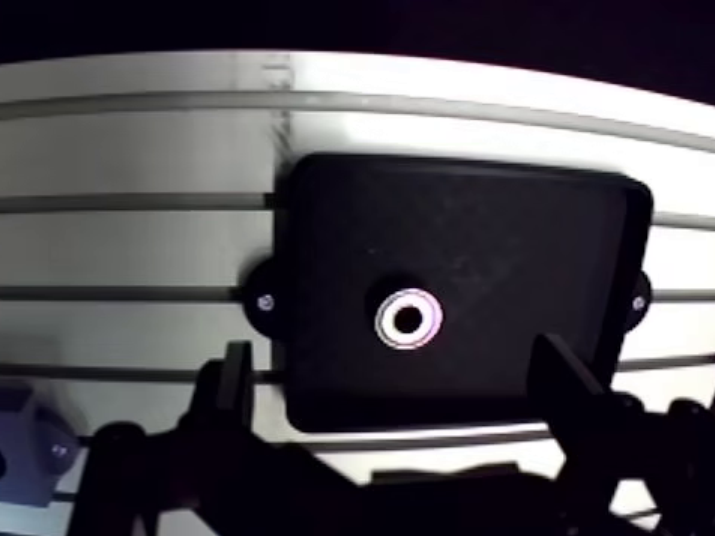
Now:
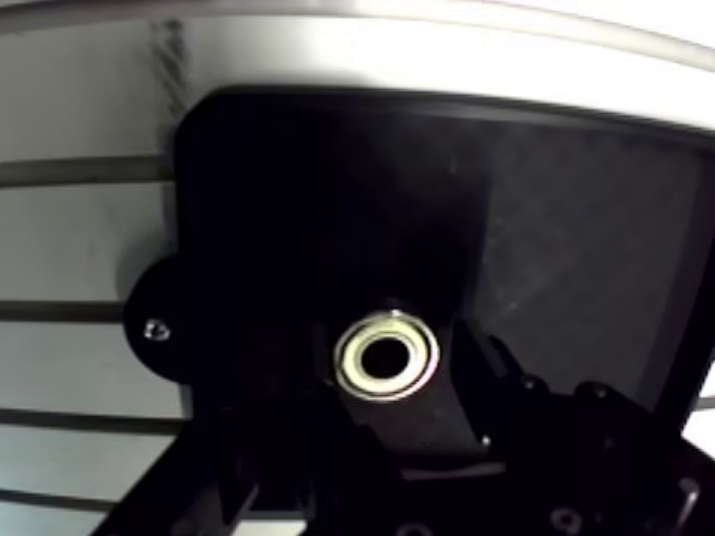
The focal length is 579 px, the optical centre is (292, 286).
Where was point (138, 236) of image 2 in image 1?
[255, 243]
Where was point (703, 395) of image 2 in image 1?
[625, 358]
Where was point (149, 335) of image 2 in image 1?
[261, 305]
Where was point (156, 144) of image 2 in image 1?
[271, 186]
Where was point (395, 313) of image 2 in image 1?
[415, 290]
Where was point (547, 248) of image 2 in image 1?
[506, 251]
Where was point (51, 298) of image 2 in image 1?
[189, 284]
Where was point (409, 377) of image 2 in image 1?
[421, 333]
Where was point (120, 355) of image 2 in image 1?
[236, 322]
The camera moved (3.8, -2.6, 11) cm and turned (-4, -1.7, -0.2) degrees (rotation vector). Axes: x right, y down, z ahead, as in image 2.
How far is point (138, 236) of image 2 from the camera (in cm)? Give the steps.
Match in image 1: (255, 243)
Lens distortion: small
Corrected for the turn = (255, 243) rotated by (4, 1.7, 0.2) degrees = (272, 202)
Parallax in x = 272 - 138 = 134 px
Pixels from centre = 272 - 292 = -20 px
Depth = (focal length * move right - pixels from centre * move ahead) / parallax = (579 * 3.8 - (-20) * 11) / 134 = (2200.2 - (-220)) / 134 = 2420.2 / 134 = 18.1 cm
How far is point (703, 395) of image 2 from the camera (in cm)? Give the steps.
Match in image 1: (625, 358)
Lens distortion: too large to triangulate
Depth: about 21.5 cm
